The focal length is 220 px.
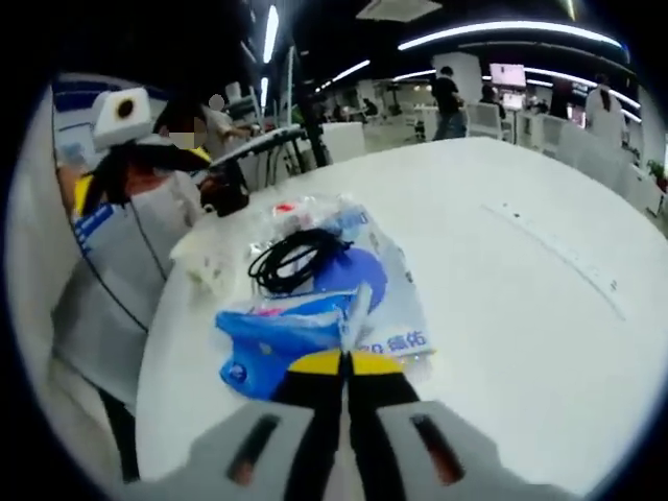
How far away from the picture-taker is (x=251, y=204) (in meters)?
0.52

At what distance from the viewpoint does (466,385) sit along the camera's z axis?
120 millimetres

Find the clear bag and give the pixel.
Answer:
(392,302)

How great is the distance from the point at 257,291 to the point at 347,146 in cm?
187.3

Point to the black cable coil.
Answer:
[294, 258]

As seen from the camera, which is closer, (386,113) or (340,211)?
(340,211)

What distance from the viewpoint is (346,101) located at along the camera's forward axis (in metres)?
4.66

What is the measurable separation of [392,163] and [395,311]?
0.47 metres

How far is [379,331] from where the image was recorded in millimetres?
167

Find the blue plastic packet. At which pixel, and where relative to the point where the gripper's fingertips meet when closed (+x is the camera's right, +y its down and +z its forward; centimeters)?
(273, 336), offset (-6.1, 0.3, 1.6)

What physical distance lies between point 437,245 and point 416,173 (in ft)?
0.86

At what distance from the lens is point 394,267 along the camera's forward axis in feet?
0.70

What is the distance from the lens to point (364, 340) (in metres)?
0.16

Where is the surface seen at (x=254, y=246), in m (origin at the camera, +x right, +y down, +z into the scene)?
(-0.145, -0.013, 0.337)

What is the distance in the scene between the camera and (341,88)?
444.5 centimetres

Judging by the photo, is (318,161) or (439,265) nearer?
(439,265)

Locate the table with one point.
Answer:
[542,282]

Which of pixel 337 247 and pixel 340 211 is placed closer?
pixel 337 247

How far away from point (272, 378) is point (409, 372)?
4.04 inches

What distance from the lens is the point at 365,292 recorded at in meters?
0.15

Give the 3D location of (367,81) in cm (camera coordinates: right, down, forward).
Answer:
(63.8, -445.2, 433.6)

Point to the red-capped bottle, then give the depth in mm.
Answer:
(285, 209), 292 mm
